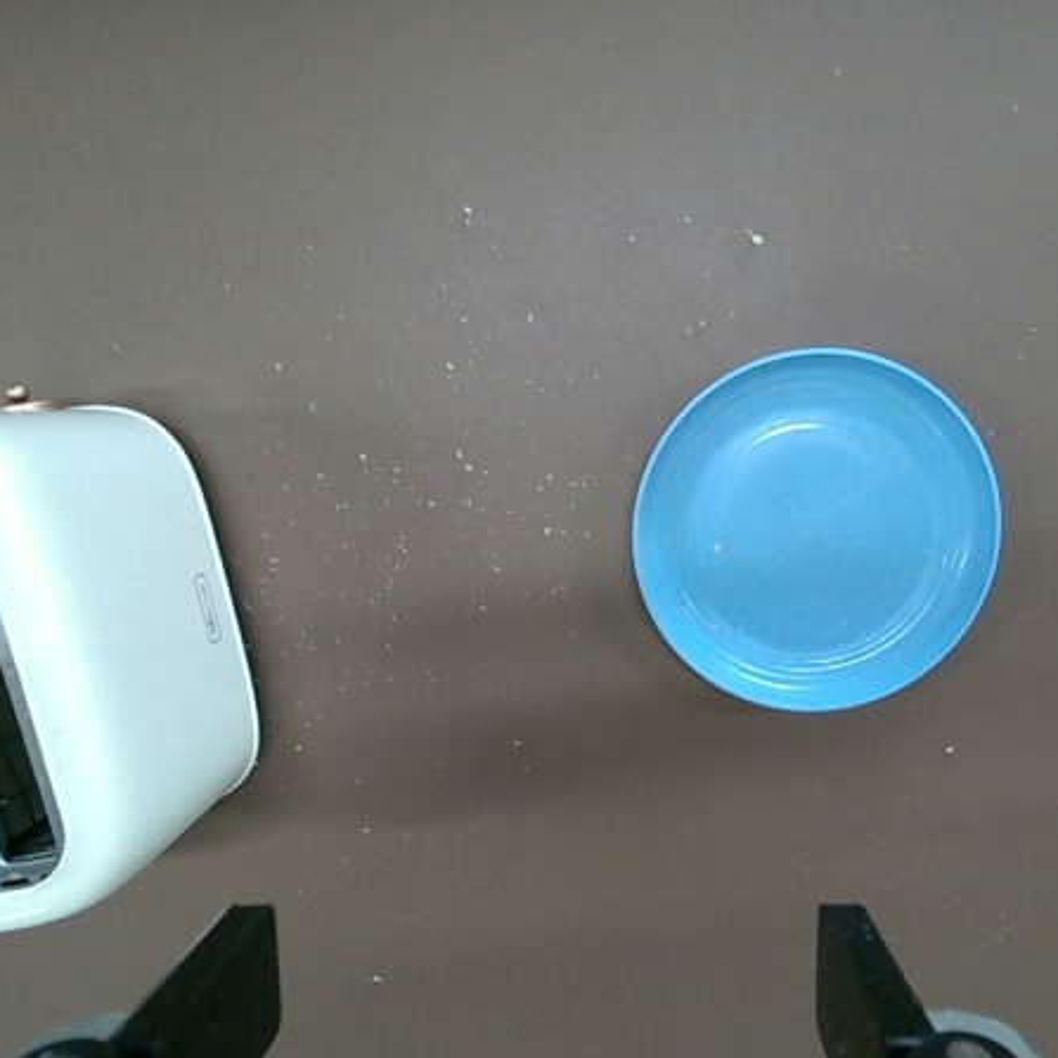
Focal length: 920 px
Of the toaster at x=29, y=550 and the blue plate at x=820, y=510, the one sitting further away is the blue plate.
To fit around the blue plate at x=820, y=510, the fingers should spread 197 millimeters.
